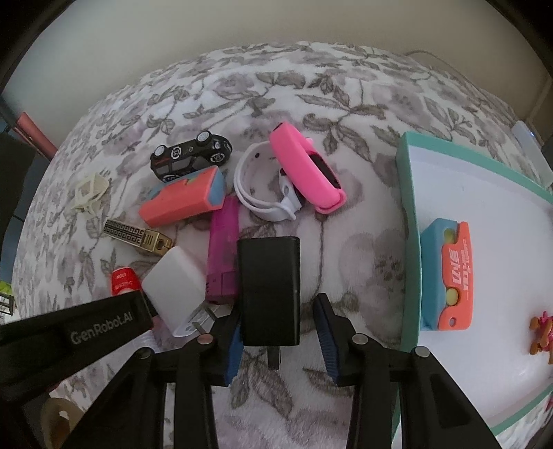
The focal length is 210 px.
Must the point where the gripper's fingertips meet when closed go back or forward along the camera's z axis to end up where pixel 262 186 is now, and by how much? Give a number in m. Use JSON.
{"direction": "forward", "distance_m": 0.029}

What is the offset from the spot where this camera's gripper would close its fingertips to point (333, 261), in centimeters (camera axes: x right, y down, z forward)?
(3.2, -2.5, 0.3)

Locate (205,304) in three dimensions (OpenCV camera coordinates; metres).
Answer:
(-0.043, 0.035, 0.114)

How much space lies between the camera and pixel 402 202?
0.138 m

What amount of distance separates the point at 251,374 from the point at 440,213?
0.176 m

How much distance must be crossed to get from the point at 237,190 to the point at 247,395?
13.8cm

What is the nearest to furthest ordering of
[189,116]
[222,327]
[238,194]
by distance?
[222,327], [238,194], [189,116]

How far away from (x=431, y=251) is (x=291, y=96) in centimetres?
20.1

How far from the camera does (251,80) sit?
21.3 centimetres

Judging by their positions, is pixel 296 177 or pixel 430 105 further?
pixel 430 105

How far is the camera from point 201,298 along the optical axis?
0.363 ft

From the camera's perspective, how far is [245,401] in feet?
0.360

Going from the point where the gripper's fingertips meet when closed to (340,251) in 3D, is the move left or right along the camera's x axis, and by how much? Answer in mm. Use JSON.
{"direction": "right", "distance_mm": 38}

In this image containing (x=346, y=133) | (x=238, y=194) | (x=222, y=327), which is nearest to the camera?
(x=222, y=327)

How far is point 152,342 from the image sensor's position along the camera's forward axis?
0.421 feet

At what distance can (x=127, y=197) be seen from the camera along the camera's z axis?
0.181 metres

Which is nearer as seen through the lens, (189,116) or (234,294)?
(234,294)

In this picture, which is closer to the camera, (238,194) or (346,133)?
(238,194)

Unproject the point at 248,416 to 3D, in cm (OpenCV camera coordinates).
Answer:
(-2.1, 11.5, 10.5)

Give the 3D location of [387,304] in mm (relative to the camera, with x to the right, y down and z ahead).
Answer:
(67, 38, 118)

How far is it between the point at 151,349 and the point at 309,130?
0.193 m

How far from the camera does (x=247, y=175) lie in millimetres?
156

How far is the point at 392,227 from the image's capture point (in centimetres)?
13.3

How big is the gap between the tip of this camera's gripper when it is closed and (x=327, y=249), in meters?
0.044

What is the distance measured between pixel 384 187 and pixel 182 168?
0.157 metres

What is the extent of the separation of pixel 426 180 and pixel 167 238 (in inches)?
8.25

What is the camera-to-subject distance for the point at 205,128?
0.634ft
